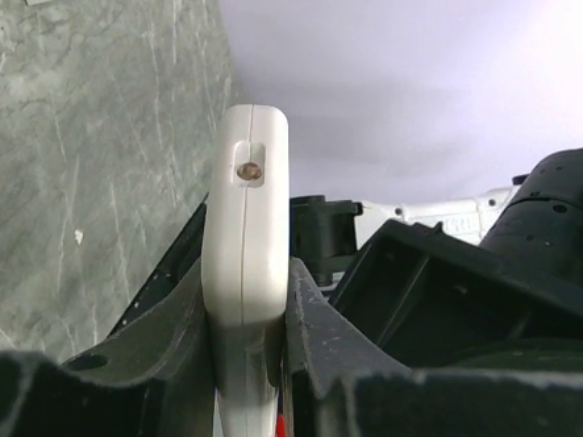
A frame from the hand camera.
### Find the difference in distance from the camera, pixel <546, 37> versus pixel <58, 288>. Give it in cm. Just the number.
35.4

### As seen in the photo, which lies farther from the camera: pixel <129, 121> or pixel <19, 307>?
pixel <129, 121>

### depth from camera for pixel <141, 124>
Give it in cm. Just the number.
43.5

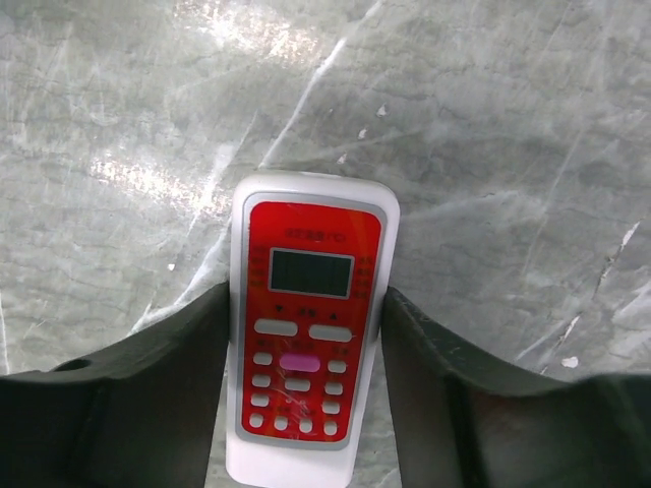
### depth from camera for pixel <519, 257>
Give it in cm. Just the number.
14.7

